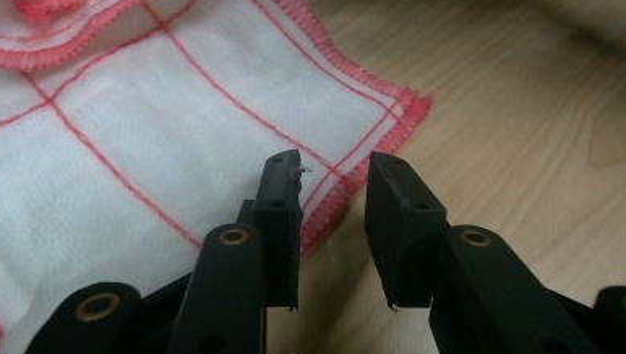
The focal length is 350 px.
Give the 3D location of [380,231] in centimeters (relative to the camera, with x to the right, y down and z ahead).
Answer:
(1.6, 1.3, 8.5)

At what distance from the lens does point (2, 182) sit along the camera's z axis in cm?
10.9

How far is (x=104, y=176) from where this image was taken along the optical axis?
112 mm

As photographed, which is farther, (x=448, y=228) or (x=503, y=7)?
(x=503, y=7)

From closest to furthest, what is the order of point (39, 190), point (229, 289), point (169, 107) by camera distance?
point (229, 289) < point (39, 190) < point (169, 107)

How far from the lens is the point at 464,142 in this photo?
132mm

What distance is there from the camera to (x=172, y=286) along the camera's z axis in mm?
65

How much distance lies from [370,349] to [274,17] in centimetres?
13.2

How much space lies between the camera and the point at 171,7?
0.15m

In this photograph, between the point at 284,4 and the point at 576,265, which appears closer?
the point at 576,265

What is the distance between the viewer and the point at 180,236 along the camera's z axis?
0.10 metres

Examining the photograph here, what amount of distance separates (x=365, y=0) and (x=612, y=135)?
0.383ft

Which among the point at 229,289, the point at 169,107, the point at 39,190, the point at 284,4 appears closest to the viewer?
the point at 229,289

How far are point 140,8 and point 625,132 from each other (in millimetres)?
202

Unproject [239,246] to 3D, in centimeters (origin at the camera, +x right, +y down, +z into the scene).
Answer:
(-1.4, 1.3, 6.7)

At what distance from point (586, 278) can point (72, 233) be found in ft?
0.52

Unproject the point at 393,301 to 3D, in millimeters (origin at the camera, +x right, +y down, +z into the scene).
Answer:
(17, 27, 77)

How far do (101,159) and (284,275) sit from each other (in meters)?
0.08

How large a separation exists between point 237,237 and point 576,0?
0.687 feet

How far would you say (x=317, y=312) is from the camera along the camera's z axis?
0.330 ft

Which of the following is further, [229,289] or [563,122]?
[563,122]

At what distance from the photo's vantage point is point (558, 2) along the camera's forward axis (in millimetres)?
178

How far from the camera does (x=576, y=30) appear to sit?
0.17 m
